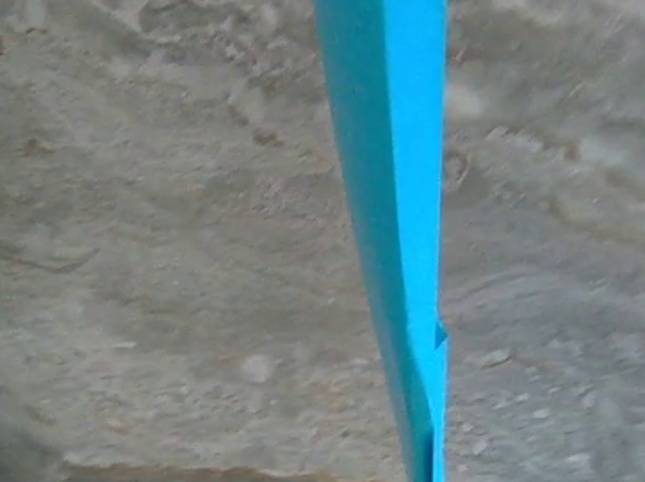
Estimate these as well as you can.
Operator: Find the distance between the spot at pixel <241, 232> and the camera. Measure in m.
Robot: 0.258m
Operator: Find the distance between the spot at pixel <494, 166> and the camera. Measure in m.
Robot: 0.229m
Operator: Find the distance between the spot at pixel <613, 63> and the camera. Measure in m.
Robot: 0.220m
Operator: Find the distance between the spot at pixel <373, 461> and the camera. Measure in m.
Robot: 0.232m
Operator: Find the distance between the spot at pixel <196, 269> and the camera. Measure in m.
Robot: 0.263m
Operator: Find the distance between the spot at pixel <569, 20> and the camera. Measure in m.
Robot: 0.226m
